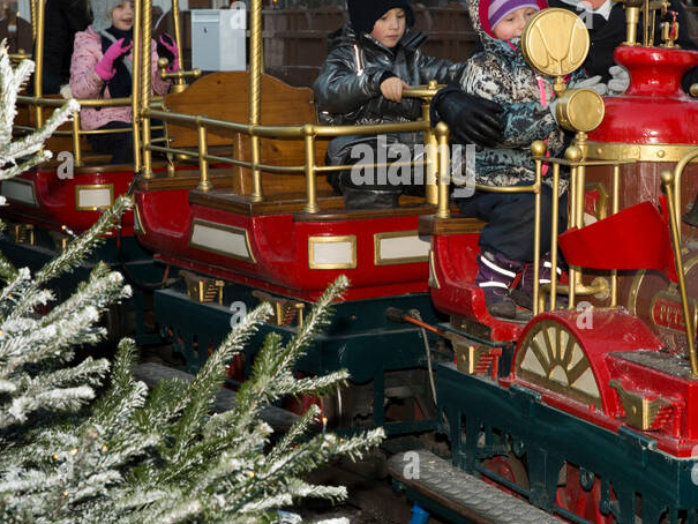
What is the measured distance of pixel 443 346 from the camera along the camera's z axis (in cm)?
700

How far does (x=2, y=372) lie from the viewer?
3343mm

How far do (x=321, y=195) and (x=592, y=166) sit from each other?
2.57m

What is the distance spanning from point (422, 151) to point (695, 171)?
259 centimetres

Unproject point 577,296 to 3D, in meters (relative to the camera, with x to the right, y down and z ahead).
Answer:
(0.75, 0.11, 5.39)

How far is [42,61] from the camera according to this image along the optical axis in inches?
393

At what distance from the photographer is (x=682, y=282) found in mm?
4618

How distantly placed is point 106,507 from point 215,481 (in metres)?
0.29

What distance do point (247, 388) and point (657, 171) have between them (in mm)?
1816

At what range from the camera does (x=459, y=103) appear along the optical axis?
224 inches

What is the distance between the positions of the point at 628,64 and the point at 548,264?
2.57ft

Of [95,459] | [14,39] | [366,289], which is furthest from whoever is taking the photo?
[14,39]

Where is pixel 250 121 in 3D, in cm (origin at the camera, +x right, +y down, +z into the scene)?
(-43, -61, 720)

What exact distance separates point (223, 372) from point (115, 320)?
5514 millimetres

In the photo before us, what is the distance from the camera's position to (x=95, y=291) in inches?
140

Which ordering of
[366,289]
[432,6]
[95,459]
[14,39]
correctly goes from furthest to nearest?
[432,6], [14,39], [366,289], [95,459]

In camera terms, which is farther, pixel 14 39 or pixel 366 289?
pixel 14 39

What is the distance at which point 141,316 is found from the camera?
9.19 metres

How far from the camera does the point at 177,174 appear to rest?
8.37 meters

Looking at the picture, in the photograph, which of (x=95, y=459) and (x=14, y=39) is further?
(x=14, y=39)

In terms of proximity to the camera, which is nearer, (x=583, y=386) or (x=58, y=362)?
(x=58, y=362)

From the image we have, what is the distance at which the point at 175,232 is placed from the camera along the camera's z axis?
318 inches

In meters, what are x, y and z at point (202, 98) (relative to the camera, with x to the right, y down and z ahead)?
(-0.79, -0.88, 8.89)
